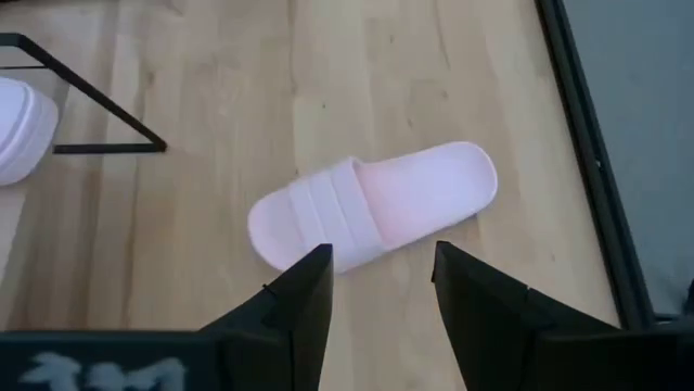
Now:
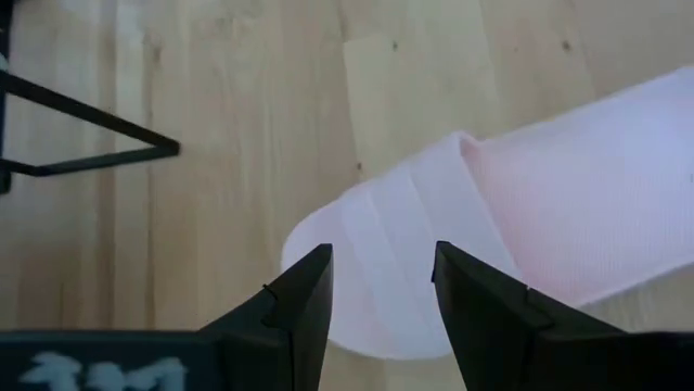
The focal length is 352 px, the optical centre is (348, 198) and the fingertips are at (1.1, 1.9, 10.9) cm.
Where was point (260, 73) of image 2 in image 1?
[235, 107]
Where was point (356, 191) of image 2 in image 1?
[299, 180]
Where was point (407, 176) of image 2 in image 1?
[328, 178]
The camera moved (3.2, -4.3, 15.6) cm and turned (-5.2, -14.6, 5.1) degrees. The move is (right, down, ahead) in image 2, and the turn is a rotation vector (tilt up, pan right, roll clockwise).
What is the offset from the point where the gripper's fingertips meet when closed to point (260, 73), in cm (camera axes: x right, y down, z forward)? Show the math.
Match in image 1: (235, 107)
Lens distortion: small
With the camera's turn undone = (235, 107) rotated by (5.2, 14.6, -5.1) degrees = (318, 84)
Parallax in x = 318 - 260 = 58 px
Pixels from centre = 318 - 348 = -30 px
Depth = (focal length × move right - pixels from centre × move ahead) / parallax = (352 × 3.2 - (-30) × 15.6) / 58 = (1126.4 - (-468)) / 58 = 1594.4 / 58 = 27.5 cm
Right of the camera = (x - centre x) × depth / focal length = (260 - 348) × 27.5 / 352 = -6.9 cm
Down from the camera = (y - centre y) × depth / focal length = (73 - 198) × 27.5 / 352 = -9.8 cm
From the fingertips = (right, down, depth) - fingertips = (-6.9, -9.8, 27.5) - (1.1, 1.9, 10.9) = (-8.0, -11.7, 16.6) cm
Between the fingers? no
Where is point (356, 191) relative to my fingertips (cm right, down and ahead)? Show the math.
Match in image 1: (299, 180)
Lens distortion: small
With the camera's turn undone = (299, 180) rotated by (5.2, 14.6, -5.1) degrees = (386, 148)
Parallax in y = 148 - 191 = -43 px
Pixels from centre = 148 - 198 = -50 px
Depth = (focal length × move down - pixels from centre × move ahead) / parallax = (352 × (-4.3) - (-50) × 15.6) / (-43) = (-1513.6 - (-780)) / (-43) = -733.6 / (-43) = 17.1 cm
Right of the camera = (x - centre x) × depth / focal length = (356 - 348) × 17.1 / 352 = 0.4 cm
Down from the camera = (y - centre y) × depth / focal length = (191 - 198) × 17.1 / 352 = -0.3 cm
From the fingertips = (right, down, depth) - fingertips = (0.4, -0.3, 17.1) - (1.1, 1.9, 10.9) = (-0.7, -2.2, 6.2) cm
Between the fingers? no
